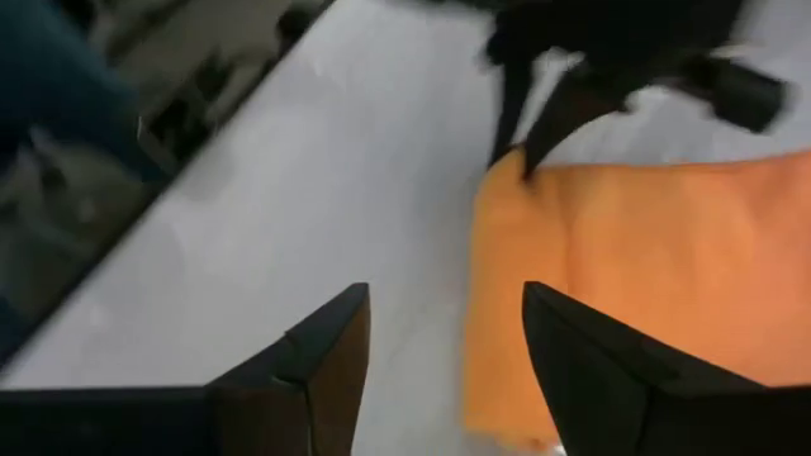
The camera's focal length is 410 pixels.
> Suppose you drive the end effector forward by 5 cm. Would you still come up short of the cloth located at [672, 245]?
yes
> what sideways move puts the gripper in line with the cloth located at [672, 245] in centimetres? Tell me briefly.
I'd say 13.6 cm right.
